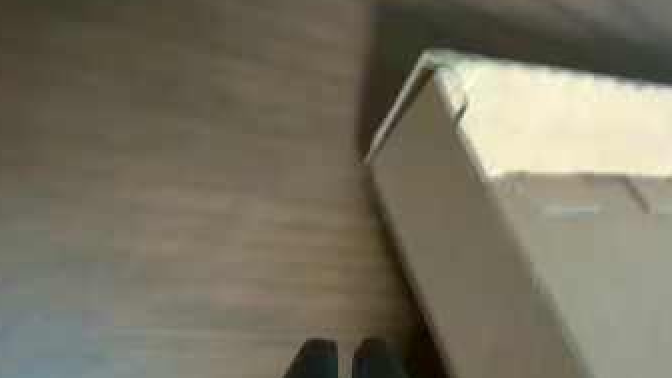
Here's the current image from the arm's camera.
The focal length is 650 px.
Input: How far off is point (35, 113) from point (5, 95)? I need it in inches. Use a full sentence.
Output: Taking depth into account, point (5, 95) and point (35, 113) are 0.3 in apart.
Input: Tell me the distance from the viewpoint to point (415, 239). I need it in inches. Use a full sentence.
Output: The photo places point (415, 239) at a depth of 6.7 in.
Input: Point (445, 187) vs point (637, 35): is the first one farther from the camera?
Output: No
